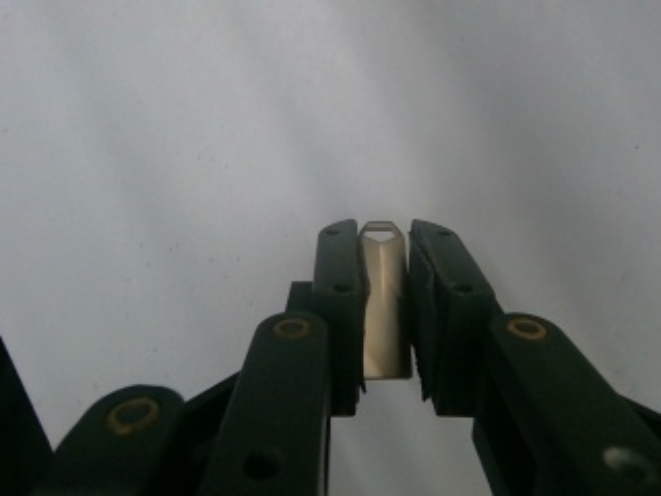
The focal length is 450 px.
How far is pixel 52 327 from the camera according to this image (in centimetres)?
14.0

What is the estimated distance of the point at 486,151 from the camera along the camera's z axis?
0.427 ft

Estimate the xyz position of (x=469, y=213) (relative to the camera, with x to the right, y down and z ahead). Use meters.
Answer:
(0.041, -0.010, 0.129)

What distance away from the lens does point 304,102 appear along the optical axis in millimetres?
137

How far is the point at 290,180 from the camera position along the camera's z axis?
5.34 inches

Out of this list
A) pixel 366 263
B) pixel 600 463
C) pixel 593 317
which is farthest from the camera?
pixel 593 317

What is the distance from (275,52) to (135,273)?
8.0 centimetres

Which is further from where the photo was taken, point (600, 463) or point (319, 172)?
point (319, 172)

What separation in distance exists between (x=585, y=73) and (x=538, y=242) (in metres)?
0.052

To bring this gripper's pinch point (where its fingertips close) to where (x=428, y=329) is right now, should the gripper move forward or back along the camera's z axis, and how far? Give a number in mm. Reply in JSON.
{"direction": "back", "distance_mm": 31}

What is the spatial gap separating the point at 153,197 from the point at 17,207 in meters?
0.044

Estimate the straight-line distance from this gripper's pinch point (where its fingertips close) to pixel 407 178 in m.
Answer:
0.035

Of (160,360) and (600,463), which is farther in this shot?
(160,360)

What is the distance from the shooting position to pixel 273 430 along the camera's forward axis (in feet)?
0.162

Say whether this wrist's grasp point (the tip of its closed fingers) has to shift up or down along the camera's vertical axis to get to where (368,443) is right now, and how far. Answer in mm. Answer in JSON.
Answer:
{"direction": "down", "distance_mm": 49}

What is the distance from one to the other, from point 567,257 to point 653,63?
63 millimetres

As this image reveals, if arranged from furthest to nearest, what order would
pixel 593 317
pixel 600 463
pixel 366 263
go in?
pixel 593 317 → pixel 366 263 → pixel 600 463

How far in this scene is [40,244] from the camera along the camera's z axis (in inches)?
5.61

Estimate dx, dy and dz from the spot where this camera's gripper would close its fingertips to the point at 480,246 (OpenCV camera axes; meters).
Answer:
(0.030, -0.007, 0.017)

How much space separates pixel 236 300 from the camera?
13.5 centimetres

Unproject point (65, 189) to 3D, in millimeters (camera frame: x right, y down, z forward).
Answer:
(-83, -18, 143)

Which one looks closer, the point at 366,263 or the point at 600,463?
the point at 600,463

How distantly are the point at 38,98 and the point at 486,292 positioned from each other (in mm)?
150

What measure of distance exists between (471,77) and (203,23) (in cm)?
8.5

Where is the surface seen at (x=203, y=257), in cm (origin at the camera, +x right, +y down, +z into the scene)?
(-3.8, 0.3, 13.7)

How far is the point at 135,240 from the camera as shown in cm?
13.9

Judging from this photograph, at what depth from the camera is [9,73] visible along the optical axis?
0.148m
